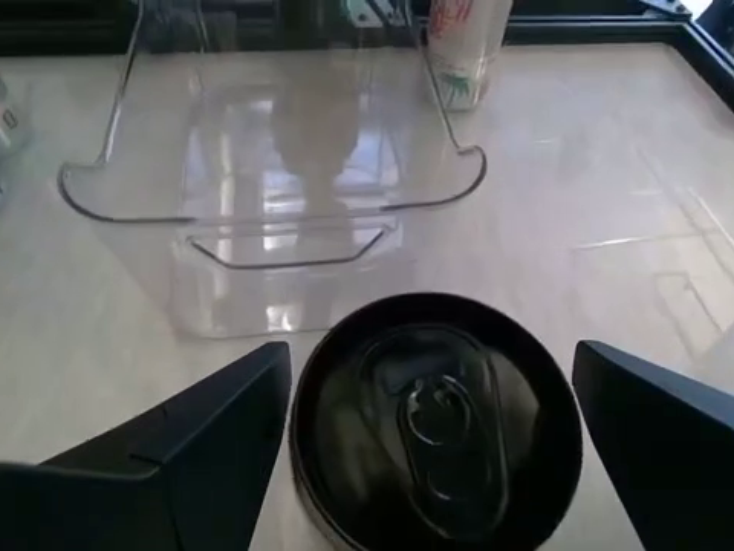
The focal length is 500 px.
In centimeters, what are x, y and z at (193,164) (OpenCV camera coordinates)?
(-11.8, -7.6, 34.6)

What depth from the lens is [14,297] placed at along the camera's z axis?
0.914ft

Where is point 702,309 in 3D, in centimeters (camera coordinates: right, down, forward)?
(21.0, 2.1, 29.8)

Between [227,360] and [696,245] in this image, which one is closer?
[227,360]

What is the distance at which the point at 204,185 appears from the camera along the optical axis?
335 millimetres

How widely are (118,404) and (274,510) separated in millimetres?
94

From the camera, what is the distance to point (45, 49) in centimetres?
41.4

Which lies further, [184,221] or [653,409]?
[184,221]

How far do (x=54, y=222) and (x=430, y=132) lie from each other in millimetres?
262

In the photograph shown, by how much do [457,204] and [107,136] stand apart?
0.249 meters

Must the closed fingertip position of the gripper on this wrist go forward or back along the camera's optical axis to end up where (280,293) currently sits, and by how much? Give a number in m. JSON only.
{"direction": "forward", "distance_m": 0.180}

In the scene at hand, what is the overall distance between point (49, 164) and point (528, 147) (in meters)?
0.340

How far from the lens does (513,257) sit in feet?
1.029

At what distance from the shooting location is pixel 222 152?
355 mm

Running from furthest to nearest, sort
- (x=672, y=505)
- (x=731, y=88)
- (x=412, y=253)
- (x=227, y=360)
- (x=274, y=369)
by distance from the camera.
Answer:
(x=731, y=88)
(x=412, y=253)
(x=227, y=360)
(x=274, y=369)
(x=672, y=505)

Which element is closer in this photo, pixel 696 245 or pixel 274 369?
pixel 274 369

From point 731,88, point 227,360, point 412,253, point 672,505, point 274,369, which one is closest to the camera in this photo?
point 672,505

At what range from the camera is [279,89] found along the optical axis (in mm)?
403

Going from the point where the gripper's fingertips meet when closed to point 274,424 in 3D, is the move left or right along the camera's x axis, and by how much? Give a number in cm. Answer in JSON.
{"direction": "left", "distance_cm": 3.3}

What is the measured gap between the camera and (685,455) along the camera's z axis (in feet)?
0.228

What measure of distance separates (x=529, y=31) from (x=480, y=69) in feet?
0.483

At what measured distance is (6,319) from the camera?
27.0cm

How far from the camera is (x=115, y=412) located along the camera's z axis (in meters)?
0.244

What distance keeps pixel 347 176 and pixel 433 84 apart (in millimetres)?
116

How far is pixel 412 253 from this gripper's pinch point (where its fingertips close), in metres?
0.206

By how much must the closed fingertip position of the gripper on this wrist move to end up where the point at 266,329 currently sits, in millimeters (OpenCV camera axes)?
(-70, 11, 166)

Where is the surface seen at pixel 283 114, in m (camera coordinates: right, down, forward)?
(-0.063, -0.124, 0.384)
